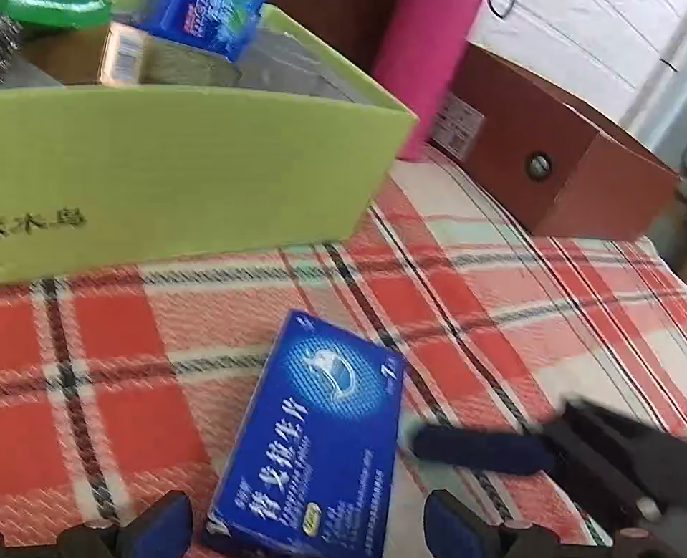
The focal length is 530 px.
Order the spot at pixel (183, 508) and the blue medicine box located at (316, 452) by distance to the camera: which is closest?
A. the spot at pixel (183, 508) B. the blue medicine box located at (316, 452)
A
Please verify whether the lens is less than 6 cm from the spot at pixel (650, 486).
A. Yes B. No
B
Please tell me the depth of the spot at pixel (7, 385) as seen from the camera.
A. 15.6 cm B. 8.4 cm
A
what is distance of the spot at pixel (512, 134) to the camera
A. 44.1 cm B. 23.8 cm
A
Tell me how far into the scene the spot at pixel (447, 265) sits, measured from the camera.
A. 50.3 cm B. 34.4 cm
B
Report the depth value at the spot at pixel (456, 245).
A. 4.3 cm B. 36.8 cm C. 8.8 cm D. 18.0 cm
B
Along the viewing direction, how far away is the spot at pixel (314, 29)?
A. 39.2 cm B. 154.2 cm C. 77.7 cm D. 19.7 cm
A
